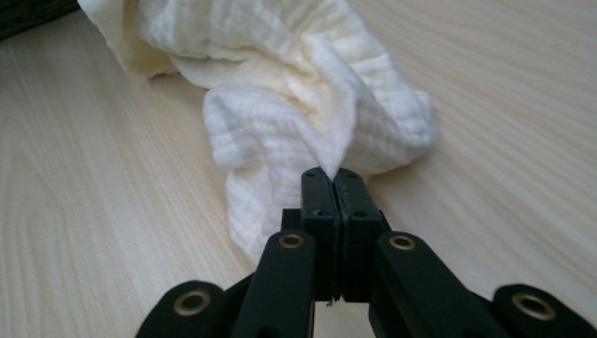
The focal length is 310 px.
Question: At what distance from the camera does the surface at [244, 162] appear?
Answer: 12.9 centimeters

Question: I'm wondering how far the surface at [551, 69] is from the cloth seen at [303, 92].
Answer: 15.7 centimeters

Question: Looking at this photo, what's the depth of the cloth seen at [303, 92]?
Answer: 14.0 centimeters

Question: Kindly provide the distance between the surface at [123, 83] and the surface at [271, 255].
Answer: 21.0 centimeters

Question: How much distance separates the camera from the surface at [551, 69]?
Answer: 18.2 centimeters

Question: Range to the surface at [123, 83]?
Answer: 21.8 centimeters

Question: Depth to the surface at [271, 255], please.
Answer: 6.4 centimeters

